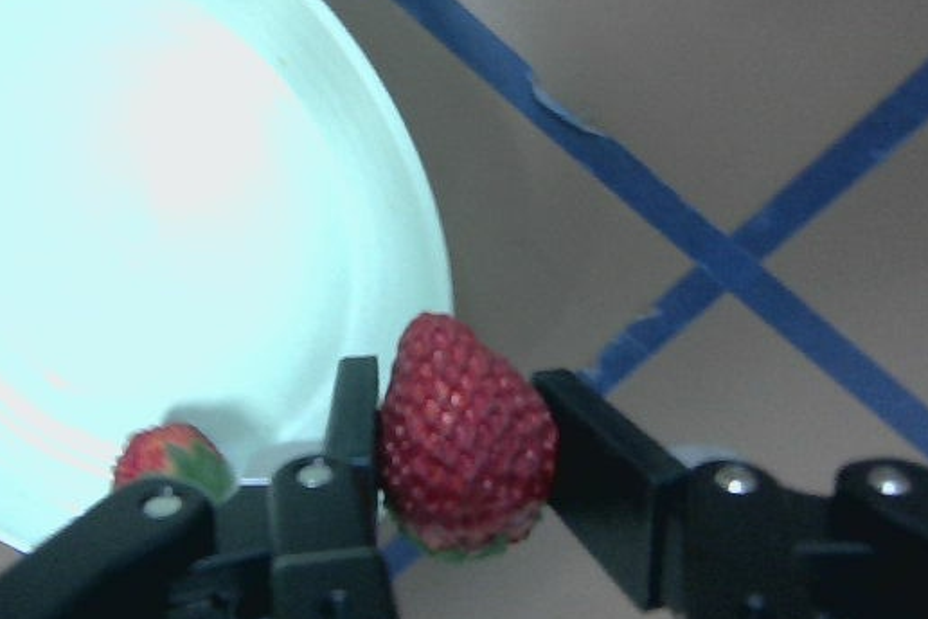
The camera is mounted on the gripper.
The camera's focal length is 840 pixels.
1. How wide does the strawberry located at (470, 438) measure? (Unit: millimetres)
roughly 28 mm
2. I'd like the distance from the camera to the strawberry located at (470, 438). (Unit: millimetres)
roughly 127 mm
